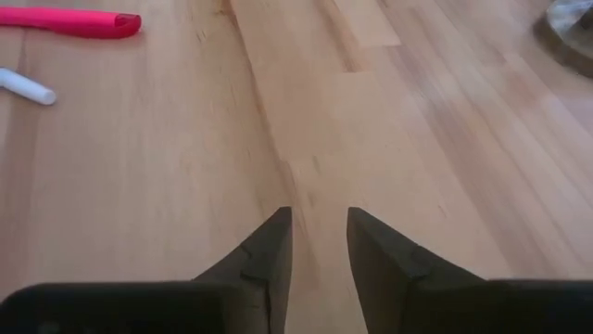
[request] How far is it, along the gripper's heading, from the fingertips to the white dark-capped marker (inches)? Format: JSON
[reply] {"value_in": 3}
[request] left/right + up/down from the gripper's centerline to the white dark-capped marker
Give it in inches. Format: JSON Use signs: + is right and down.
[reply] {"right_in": -6, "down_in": -2}
